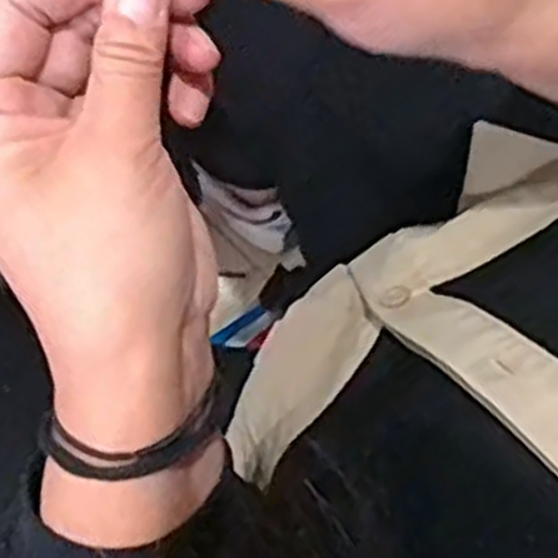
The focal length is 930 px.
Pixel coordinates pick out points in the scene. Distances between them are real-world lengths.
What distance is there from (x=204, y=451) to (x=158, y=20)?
13.5cm

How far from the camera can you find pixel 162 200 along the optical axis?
9.88 inches

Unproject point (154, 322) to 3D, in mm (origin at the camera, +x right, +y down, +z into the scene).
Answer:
(-34, 11, 254)

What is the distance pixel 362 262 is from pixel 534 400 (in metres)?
0.153

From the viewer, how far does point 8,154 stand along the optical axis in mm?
245

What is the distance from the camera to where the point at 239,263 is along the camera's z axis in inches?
36.72

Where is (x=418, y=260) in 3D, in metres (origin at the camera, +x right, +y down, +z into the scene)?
(0.057, -0.008, 0.390)

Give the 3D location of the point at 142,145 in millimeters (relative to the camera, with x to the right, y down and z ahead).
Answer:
(-37, -36, 246)

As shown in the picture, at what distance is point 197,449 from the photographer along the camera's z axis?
0.297 m

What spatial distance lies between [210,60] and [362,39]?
4.5 cm

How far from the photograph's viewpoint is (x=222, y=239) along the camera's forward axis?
930 millimetres

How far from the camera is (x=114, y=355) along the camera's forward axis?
251 mm

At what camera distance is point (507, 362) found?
0.957ft

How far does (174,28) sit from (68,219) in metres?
0.069

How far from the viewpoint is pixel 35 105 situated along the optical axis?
0.845ft

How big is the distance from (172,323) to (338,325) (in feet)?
0.490

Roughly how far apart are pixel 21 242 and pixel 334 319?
0.182 m

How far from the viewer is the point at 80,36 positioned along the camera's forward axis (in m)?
0.270
